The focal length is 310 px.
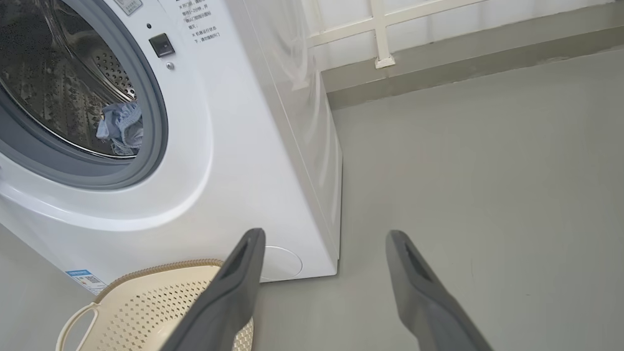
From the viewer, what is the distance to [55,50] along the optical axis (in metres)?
0.585

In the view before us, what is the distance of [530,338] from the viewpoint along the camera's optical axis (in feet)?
1.209

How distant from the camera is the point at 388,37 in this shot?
106.4 centimetres

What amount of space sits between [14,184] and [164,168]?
0.278 meters

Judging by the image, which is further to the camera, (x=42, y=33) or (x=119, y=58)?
(x=42, y=33)

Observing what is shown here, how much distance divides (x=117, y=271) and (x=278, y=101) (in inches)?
19.36

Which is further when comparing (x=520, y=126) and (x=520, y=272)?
(x=520, y=126)

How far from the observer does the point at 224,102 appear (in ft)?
1.134

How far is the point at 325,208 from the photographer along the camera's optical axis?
1.714 feet

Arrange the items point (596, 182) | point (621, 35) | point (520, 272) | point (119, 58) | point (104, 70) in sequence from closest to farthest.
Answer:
1. point (119, 58)
2. point (520, 272)
3. point (596, 182)
4. point (104, 70)
5. point (621, 35)

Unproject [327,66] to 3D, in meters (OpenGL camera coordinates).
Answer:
(0.056, 0.393, -1.110)

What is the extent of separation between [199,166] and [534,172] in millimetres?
614

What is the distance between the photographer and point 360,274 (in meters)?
0.526

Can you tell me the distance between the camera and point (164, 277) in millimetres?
531

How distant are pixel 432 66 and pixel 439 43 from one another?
0.173 metres

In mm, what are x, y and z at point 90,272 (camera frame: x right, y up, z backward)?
(-450, -197, -603)

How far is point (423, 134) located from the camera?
0.802 metres

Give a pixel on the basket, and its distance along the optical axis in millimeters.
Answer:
[136, 332], 551 millimeters
